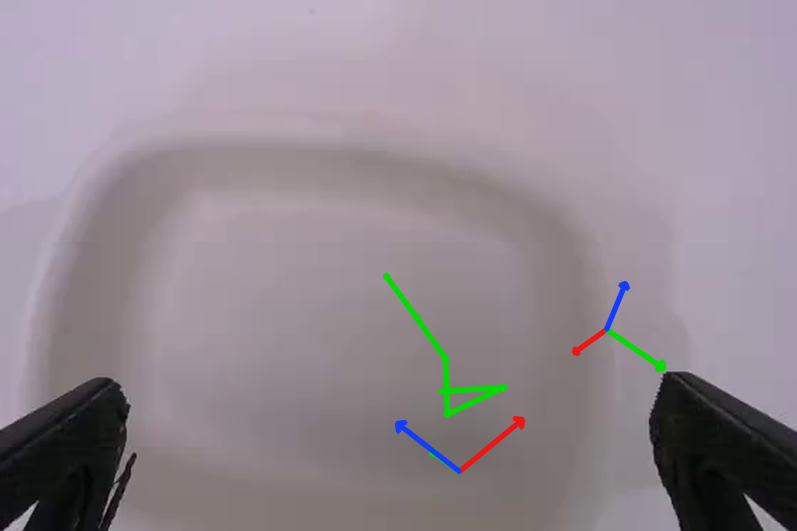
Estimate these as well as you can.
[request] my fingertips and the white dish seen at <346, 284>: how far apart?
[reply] I estimate 126mm.
